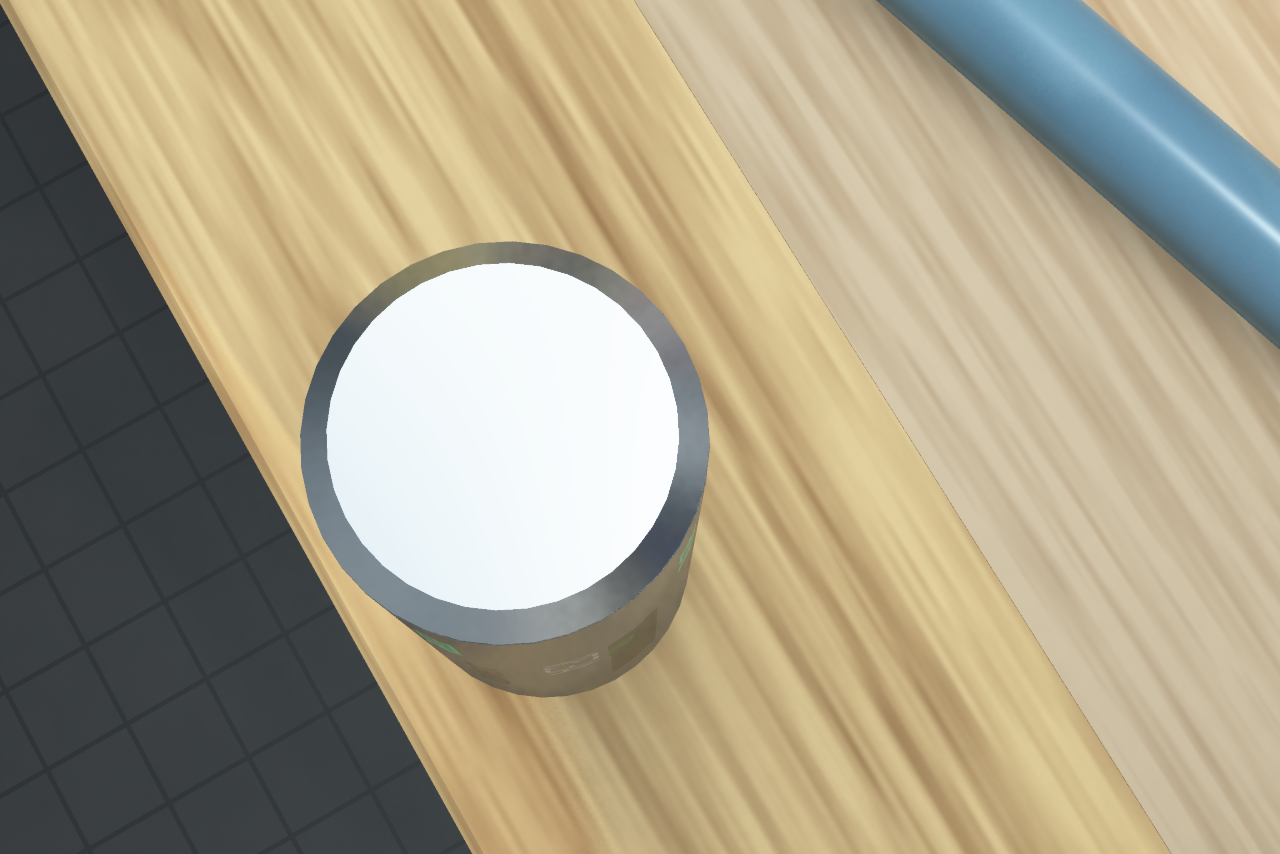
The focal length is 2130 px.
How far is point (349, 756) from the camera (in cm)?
117.4
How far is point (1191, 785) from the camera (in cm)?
39.5
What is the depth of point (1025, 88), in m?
0.398
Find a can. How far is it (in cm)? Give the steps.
Location: (512, 462)
Edges: (395, 616), (645, 297)
Apparent size = √((645 − 395)² + (616 − 297)²) = 405 px
Real size ≈ 5.2 cm
Depth = focal length × real size ÷ apparent size = 2130 × 5.2 ÷ 405 = 27.3 cm
